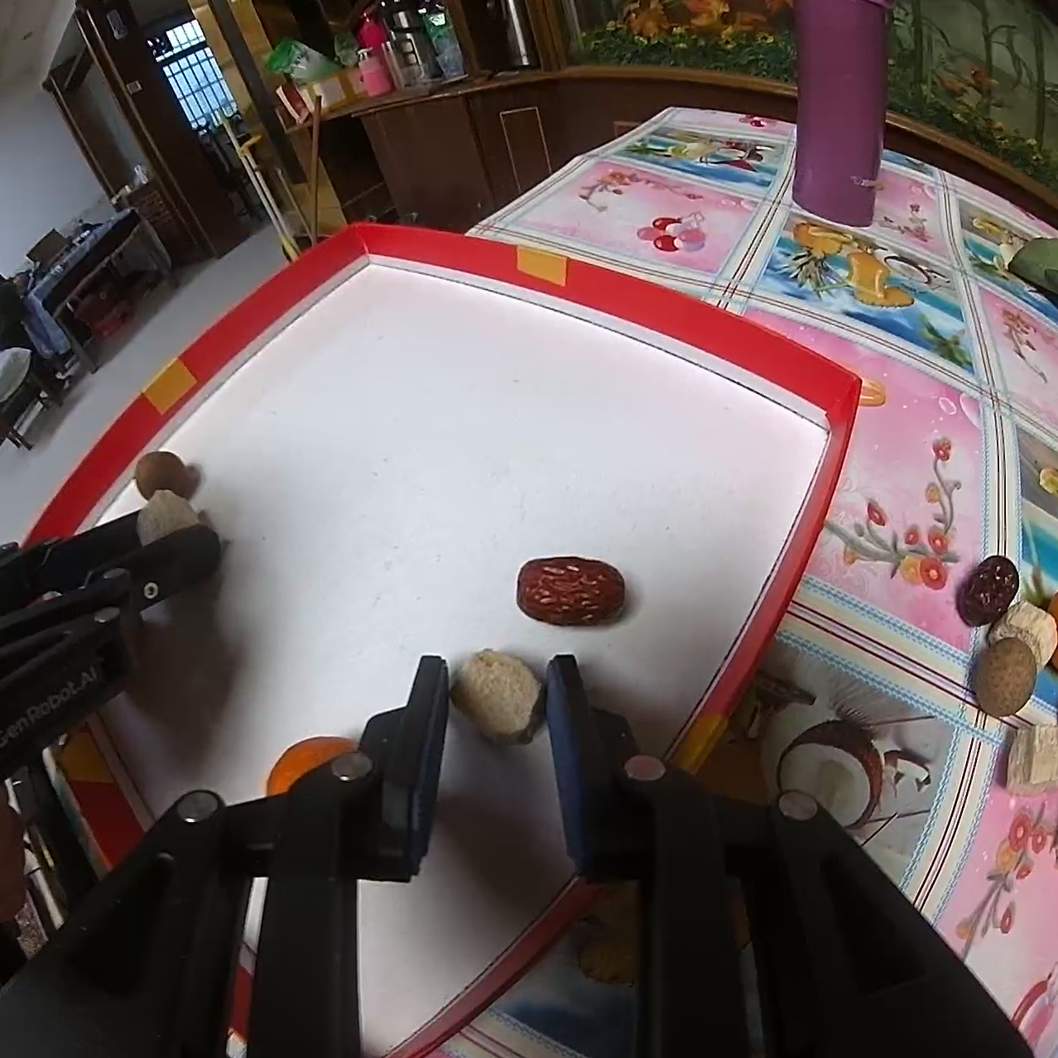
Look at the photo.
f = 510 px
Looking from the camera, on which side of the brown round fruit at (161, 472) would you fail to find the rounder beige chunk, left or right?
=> left
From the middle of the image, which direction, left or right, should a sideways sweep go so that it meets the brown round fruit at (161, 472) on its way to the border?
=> left
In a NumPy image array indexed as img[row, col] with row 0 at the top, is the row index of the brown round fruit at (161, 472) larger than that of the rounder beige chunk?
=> no
